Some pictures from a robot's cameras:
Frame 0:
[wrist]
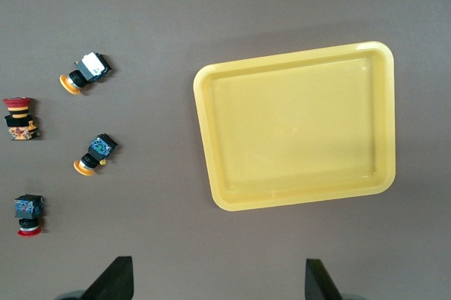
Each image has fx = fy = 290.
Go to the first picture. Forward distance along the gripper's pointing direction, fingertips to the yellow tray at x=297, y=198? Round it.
38 cm

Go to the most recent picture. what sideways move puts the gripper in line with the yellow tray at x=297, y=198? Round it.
right 12 cm

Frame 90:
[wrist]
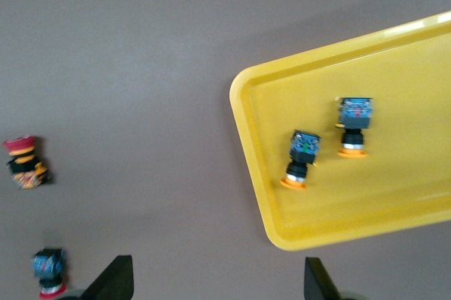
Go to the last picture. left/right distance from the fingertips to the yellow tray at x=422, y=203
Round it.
right 27 cm

